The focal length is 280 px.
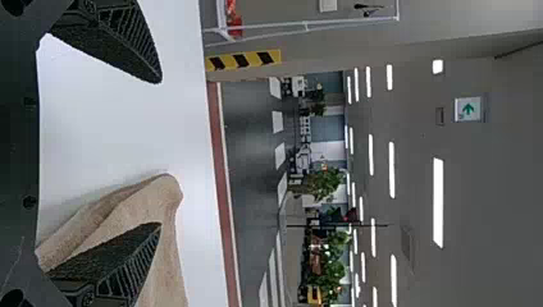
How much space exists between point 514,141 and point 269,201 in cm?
404.5

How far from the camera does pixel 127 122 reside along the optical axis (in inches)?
13.54

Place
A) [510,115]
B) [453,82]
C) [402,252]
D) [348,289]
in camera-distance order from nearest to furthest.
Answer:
[510,115] → [453,82] → [402,252] → [348,289]

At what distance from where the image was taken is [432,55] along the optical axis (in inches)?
91.74

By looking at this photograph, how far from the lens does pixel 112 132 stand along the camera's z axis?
317mm

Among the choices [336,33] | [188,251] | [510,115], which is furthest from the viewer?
[510,115]

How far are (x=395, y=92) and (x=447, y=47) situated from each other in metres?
4.041

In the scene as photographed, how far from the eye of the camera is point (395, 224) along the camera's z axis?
21.008ft

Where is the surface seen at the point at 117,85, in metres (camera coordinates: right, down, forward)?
(-0.184, -0.081, 0.329)

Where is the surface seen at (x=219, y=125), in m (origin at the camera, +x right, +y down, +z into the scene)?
(-0.568, -0.289, 3.036)

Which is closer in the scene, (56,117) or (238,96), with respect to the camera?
(56,117)

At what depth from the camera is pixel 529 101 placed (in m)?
2.199

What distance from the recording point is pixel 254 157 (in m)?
4.618

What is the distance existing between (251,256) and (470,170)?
9.858ft

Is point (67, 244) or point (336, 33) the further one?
point (336, 33)

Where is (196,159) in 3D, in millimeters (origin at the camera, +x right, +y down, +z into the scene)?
(-143, 13, 531)

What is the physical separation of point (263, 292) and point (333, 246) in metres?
6.786

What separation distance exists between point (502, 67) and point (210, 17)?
258.1cm

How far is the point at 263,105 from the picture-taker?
5.681m

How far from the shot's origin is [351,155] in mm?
9333

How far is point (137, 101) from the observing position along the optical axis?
1.203ft

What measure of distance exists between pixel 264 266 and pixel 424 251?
8.947 feet

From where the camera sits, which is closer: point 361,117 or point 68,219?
point 68,219
